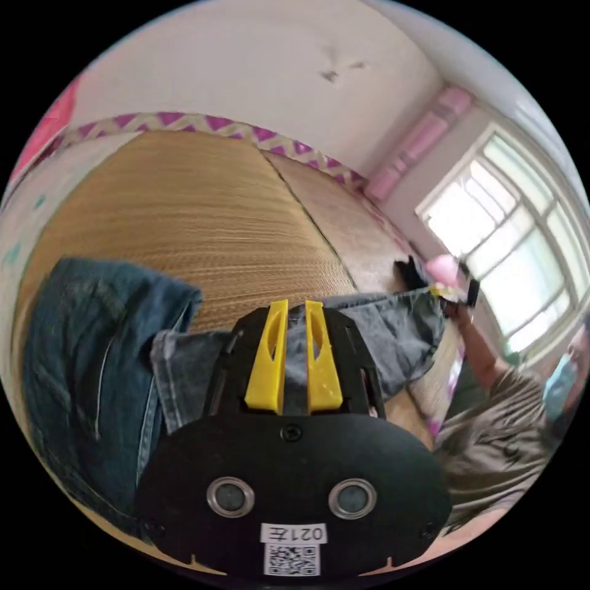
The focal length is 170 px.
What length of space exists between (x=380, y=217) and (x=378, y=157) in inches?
43.05

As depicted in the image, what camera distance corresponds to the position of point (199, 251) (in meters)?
0.379

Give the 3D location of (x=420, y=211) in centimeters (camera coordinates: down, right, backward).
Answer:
(-115.0, 161.7, -174.5)

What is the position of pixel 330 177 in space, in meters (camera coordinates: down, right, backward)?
(-1.514, 0.424, -1.820)

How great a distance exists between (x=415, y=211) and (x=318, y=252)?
6.853 ft

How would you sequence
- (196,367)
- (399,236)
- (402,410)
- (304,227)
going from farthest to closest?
(399,236) → (304,227) → (402,410) → (196,367)

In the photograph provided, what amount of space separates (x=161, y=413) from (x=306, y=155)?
7.762 ft

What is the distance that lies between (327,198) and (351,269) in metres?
0.786

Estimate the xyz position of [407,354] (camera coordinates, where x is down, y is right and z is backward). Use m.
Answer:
(0.175, 0.353, -0.470)

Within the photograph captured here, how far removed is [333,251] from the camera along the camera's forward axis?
683mm

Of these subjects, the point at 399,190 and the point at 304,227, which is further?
the point at 399,190

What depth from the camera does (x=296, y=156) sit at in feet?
5.179

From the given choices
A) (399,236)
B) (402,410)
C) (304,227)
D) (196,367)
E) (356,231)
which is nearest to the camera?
(196,367)

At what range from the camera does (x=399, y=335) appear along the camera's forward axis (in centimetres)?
54.9

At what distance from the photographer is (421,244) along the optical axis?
1.780 metres

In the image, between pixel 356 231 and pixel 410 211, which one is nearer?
pixel 356 231

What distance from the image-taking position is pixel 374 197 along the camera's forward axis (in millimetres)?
2100

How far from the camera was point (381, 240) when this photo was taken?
1190mm

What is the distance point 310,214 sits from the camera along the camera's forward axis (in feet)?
2.624

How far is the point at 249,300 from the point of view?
37.4 cm

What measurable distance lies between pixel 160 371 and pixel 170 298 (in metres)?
0.112

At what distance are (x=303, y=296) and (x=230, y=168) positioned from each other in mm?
823

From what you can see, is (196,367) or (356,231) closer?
(196,367)
